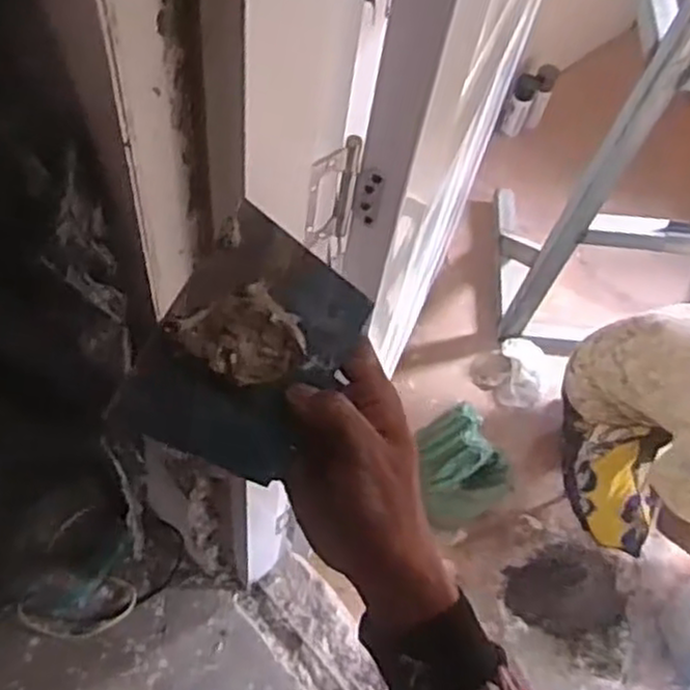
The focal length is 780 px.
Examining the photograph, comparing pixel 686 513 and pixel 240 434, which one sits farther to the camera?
pixel 686 513

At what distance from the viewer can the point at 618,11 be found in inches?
95.31

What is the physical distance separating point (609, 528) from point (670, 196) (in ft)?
3.655

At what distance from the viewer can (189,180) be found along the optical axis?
1.708 feet

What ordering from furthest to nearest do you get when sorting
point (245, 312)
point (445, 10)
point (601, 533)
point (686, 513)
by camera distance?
point (601, 533)
point (686, 513)
point (445, 10)
point (245, 312)

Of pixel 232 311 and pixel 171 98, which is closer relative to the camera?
pixel 232 311

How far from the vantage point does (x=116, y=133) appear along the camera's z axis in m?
0.445

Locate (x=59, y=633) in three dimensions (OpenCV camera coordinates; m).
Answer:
(-0.519, 0.524, 1.381)

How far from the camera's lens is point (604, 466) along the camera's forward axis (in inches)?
68.47

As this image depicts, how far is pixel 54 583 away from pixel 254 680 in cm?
41.1

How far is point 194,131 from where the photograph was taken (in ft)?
1.603

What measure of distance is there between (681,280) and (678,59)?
112.5 centimetres

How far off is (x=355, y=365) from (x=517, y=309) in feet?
5.298

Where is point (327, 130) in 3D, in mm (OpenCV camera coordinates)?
(-12, -140, 512)

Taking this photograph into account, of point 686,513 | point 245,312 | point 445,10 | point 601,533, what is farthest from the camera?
point 601,533

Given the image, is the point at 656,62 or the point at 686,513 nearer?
the point at 656,62

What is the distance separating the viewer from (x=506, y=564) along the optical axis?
1.757 m

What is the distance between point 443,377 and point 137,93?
5.481 feet

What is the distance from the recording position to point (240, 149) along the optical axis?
1.497 ft

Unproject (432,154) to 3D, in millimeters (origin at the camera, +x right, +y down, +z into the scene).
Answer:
(152, -334, 1383)

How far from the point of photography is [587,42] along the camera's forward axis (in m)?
2.556

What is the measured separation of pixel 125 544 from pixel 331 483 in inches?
44.67

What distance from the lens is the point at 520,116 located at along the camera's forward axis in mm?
2398
